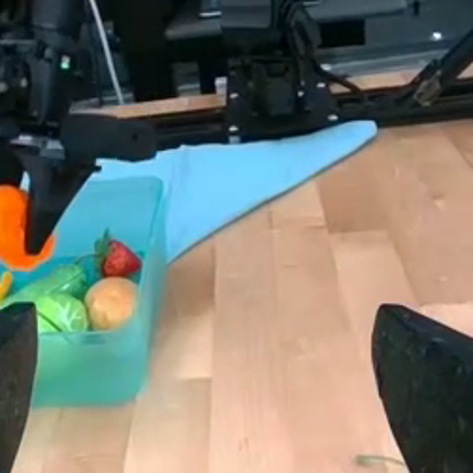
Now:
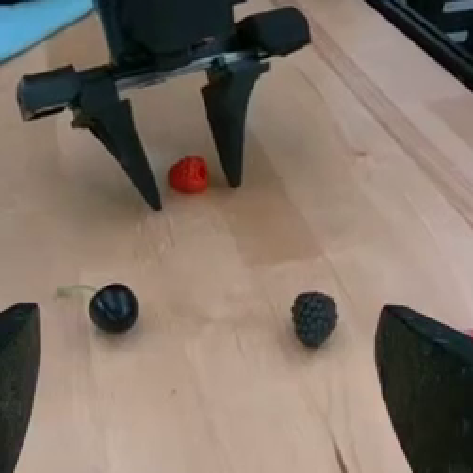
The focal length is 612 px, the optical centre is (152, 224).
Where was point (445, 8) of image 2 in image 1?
out of view
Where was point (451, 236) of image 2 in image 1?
out of view
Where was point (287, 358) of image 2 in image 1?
out of view
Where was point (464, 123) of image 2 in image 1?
out of view
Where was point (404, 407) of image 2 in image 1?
on the gripper
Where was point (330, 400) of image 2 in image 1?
out of view
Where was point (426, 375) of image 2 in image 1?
on the gripper
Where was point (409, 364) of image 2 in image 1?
on the gripper
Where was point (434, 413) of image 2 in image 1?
on the gripper
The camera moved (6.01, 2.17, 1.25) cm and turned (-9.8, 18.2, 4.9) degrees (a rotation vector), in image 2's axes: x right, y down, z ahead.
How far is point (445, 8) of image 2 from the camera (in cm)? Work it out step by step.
Match in image 1: out of view, so can't triangulate
Estimated depth ≈ 72.8 cm
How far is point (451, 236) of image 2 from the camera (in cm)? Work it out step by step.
Match in image 1: out of view, so can't triangulate
Estimated depth ≈ 35.7 cm
